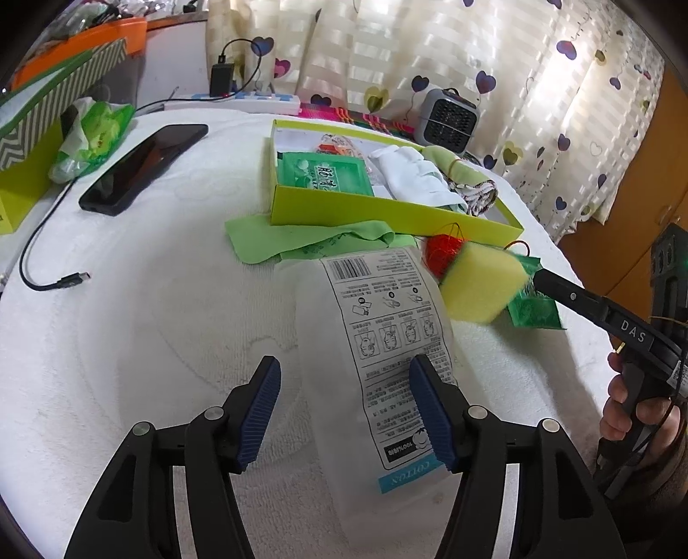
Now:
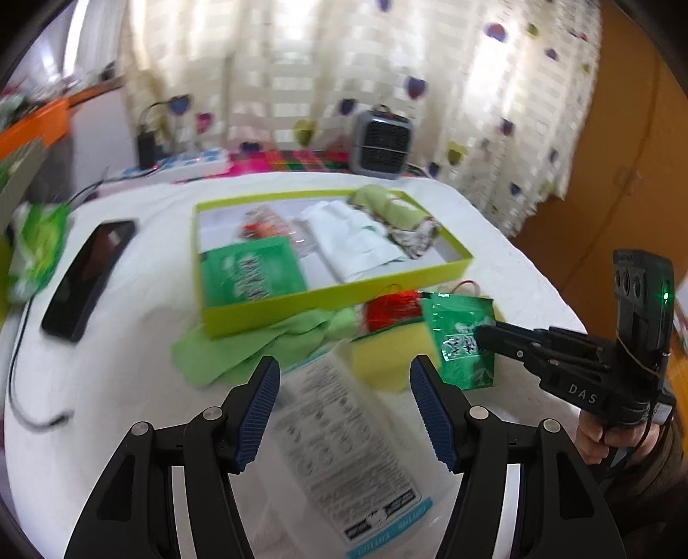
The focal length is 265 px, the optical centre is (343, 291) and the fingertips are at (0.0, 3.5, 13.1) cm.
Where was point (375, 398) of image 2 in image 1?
[442, 305]
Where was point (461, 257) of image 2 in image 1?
[512, 226]
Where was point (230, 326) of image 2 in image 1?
[297, 214]
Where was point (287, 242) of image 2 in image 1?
[361, 164]
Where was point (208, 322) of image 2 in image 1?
[273, 209]
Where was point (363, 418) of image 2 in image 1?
[432, 313]
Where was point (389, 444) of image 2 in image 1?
[449, 350]
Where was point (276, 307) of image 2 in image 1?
[348, 205]
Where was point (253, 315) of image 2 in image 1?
[323, 208]
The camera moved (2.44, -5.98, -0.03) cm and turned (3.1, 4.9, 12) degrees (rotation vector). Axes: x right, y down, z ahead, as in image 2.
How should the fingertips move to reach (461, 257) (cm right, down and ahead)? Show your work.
Same point in image 1: (512, 226)
Lens distortion: too large to triangulate
Depth ~ 29.0 cm
Right of the camera ~ 13.9 cm
Down from the camera ~ -4.0 cm
From the fingertips = (right, down, depth) - fingertips = (13.9, -4.0, 29.0) - (0.0, 3.5, 13.1) = (13.9, -7.5, 15.9) cm
Between the fingers? no
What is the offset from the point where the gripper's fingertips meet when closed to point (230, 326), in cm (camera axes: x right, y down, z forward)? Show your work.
Same point in image 1: (297, 214)
Lens distortion: small
Without the rotation = (297, 214) rotated by (-3.1, -4.9, -12) degrees = (260, 241)
Shift in y = 241 - 326 = -85 px
Pixels from centre = 241 - 291 = -50 px
Depth = (focal length * move down - pixels from centre * move ahead) / shift = (265 * (-5.98) - (-50) * (-0.03)) / (-85) = (-1584.7 - 1.5) / (-85) = -1586.2 / (-85) = 18.7 cm
Right of the camera ~ -8.5 cm
Down from the camera ~ 2.6 cm
From the fingertips = (right, down, depth) - fingertips = (-8.5, 2.6, 18.7) - (0.0, 3.5, 13.1) = (-8.5, -0.9, 5.6) cm
Between the fingers? no
